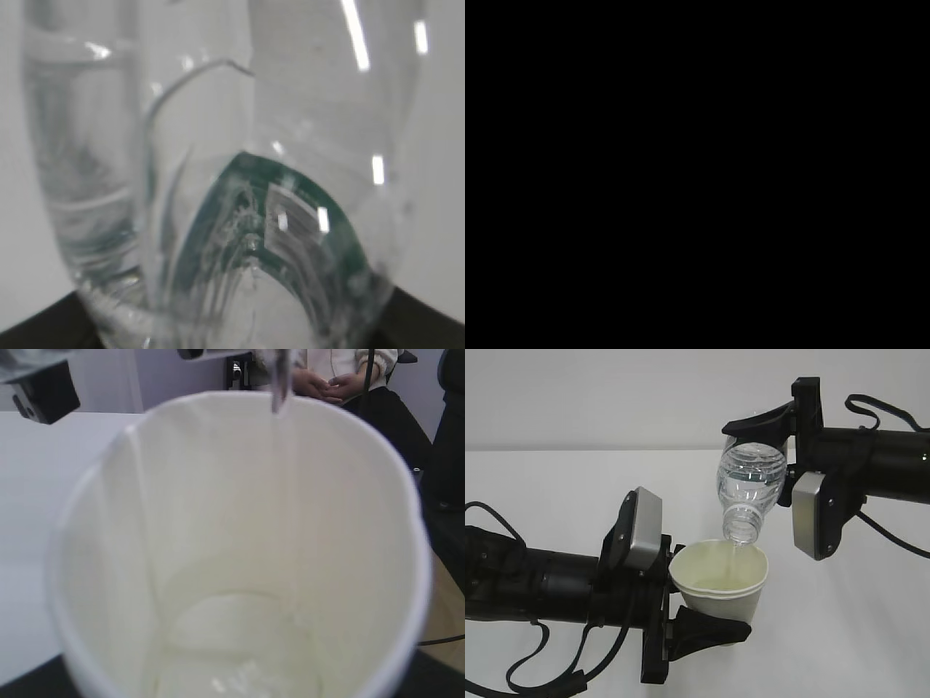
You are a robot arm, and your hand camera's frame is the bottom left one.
Where along the depth axis is the point at (x=443, y=455), counting from the camera?
A. 180 millimetres
B. 124 millimetres
C. 261 millimetres
D. 378 millimetres
=> D
Relative to the camera, is the point at (x=14, y=635) nearer than the point at (x=77, y=435)?
A. No
B. Yes
=> B
what is distance of the point at (x=40, y=486) to the camera
A. 298 millimetres
B. 189 millimetres
C. 471 millimetres
=> C
Please tell me the depth of the point at (x=152, y=398) as seen from the camera.
A. 1248 millimetres
B. 593 millimetres
=> A
